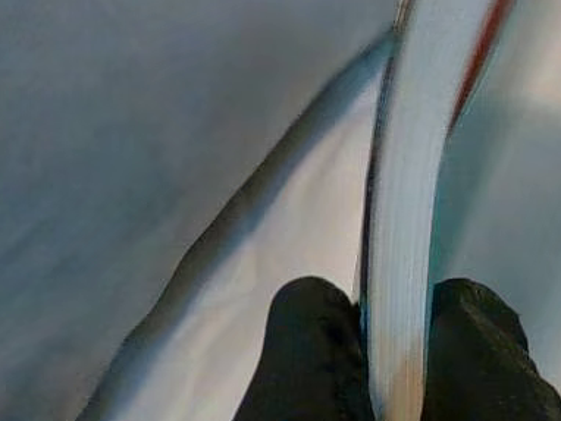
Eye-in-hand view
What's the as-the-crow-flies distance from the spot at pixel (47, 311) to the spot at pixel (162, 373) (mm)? 79
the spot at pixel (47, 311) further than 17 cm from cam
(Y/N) Y.
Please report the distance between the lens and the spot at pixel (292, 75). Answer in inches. 11
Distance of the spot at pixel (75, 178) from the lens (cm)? 22
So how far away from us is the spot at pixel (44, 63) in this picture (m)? 0.22
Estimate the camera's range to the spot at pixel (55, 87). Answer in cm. 22
